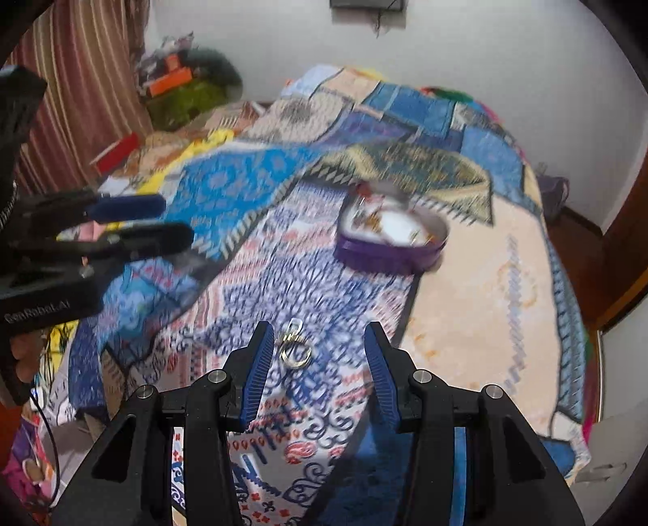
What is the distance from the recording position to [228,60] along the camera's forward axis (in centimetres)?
113.9

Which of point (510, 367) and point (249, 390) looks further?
point (510, 367)

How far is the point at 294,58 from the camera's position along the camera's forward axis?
44.97 inches

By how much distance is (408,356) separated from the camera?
89 millimetres

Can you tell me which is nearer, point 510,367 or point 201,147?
point 510,367

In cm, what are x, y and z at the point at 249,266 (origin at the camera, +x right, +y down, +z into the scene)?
(-6.1, -0.2, 22.9)

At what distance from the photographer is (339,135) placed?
52.1 centimetres

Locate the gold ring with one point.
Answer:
(296, 351)

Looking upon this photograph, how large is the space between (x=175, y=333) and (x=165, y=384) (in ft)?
0.147

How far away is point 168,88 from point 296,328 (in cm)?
167.0

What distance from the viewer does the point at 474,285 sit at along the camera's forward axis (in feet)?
0.625

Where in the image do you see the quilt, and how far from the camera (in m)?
(466, 324), 0.161 m

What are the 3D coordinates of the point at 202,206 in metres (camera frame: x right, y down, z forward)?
(-0.132, -0.072, 0.268)

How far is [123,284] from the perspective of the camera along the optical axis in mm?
221

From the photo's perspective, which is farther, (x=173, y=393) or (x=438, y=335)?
(x=438, y=335)

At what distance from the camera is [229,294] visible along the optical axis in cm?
20.8

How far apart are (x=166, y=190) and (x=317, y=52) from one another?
1.351 m

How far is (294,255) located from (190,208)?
15.0cm

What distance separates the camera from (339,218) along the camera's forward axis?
19.8 centimetres
